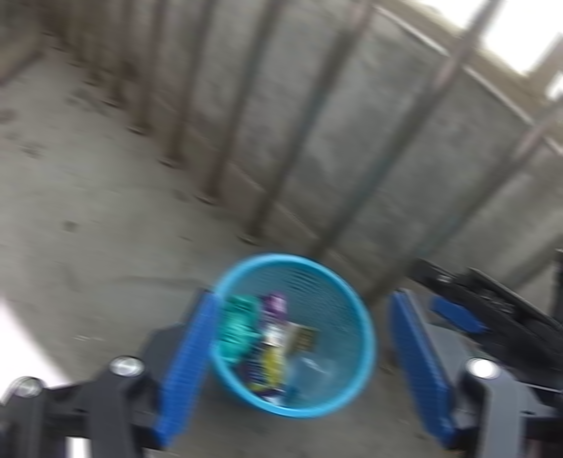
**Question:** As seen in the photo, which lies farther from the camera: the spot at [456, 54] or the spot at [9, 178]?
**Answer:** the spot at [9, 178]

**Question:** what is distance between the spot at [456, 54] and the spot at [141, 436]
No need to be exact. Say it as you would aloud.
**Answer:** fifty-three centimetres

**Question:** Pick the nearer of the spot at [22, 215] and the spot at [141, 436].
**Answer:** the spot at [141, 436]

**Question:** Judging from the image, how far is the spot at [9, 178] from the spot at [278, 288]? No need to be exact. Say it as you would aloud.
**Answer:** seventy-three centimetres

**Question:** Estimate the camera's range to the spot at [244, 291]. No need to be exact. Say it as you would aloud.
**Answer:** fifty-eight centimetres

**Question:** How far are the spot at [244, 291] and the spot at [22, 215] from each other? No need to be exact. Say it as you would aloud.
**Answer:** fifty-seven centimetres

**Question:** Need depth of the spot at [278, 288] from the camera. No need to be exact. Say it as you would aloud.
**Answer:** sixty-one centimetres

